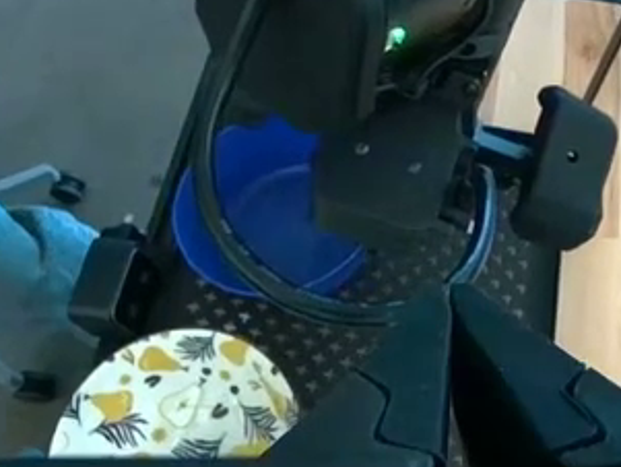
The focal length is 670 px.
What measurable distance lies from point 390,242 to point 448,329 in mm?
166

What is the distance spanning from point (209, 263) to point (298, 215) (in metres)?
0.06

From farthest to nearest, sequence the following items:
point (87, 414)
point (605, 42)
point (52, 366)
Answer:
point (52, 366), point (605, 42), point (87, 414)

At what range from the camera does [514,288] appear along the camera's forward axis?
1.309 feet

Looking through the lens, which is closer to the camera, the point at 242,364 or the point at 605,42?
the point at 242,364

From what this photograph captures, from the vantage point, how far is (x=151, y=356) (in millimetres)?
354

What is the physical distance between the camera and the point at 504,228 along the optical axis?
1.364 feet

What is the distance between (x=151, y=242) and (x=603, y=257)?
278 mm

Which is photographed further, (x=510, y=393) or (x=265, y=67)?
(x=265, y=67)

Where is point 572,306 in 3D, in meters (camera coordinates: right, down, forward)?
(0.159, 0.044, 0.392)

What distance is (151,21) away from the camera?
1.52 metres

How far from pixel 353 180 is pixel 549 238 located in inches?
4.13

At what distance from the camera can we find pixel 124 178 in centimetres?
136.0

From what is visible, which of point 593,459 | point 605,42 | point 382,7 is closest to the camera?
point 593,459

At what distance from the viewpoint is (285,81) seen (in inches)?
7.80

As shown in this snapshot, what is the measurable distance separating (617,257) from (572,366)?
36.5 centimetres

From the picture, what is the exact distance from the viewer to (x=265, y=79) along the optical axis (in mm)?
204

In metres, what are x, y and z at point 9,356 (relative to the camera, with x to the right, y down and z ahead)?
(-0.502, 0.206, 1.214)

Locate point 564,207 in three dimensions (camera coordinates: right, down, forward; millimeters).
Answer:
(111, -11, 281)

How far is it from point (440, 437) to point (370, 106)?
0.460ft

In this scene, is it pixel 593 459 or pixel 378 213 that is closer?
pixel 593 459

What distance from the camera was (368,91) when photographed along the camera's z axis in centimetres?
18.6

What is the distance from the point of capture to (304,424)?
64mm
